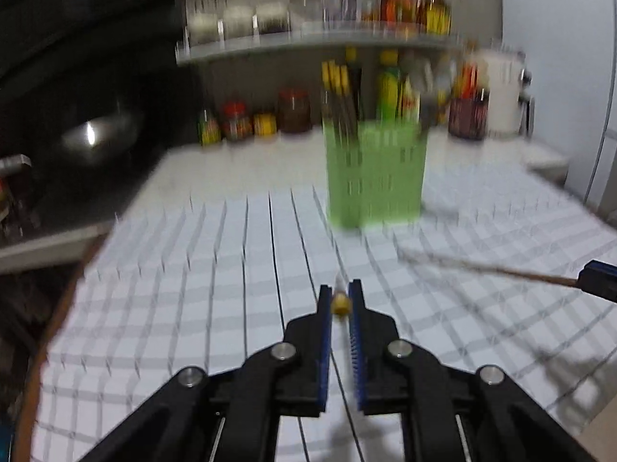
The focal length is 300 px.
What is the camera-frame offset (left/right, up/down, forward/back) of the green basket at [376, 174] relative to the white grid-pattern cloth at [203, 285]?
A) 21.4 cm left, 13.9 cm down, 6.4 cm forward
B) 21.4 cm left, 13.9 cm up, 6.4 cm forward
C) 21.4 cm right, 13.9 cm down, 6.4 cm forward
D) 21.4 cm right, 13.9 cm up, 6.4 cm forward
D

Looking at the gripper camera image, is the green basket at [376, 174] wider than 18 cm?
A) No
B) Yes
A

